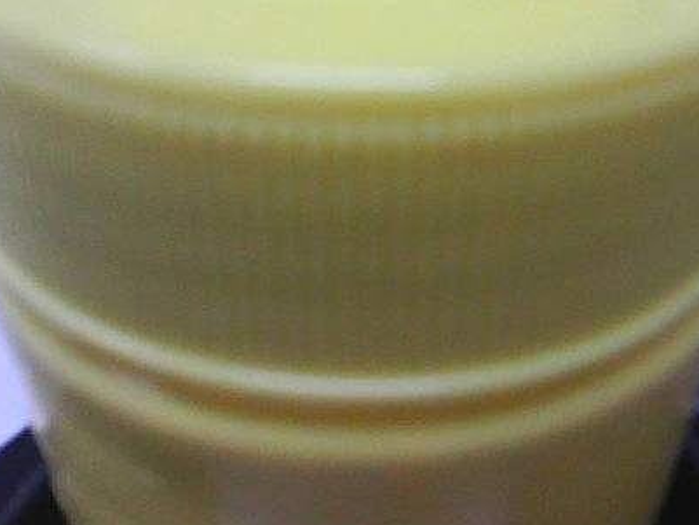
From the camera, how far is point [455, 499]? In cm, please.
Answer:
The depth is 7.0 cm.
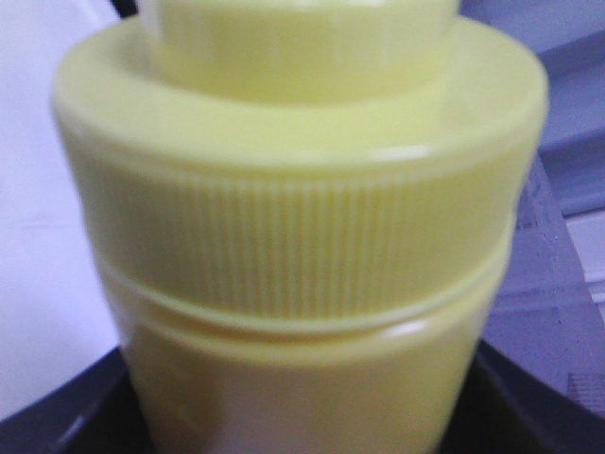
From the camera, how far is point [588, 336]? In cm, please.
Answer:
The depth is 76.4 cm.
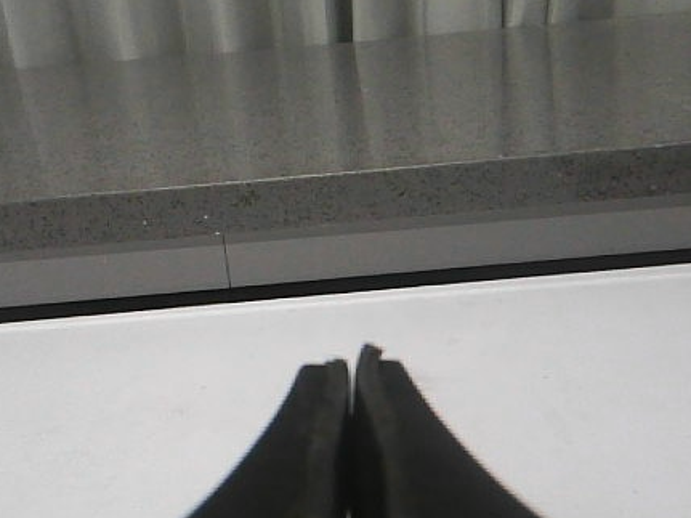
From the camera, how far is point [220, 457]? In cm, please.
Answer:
The depth is 43.3 cm.
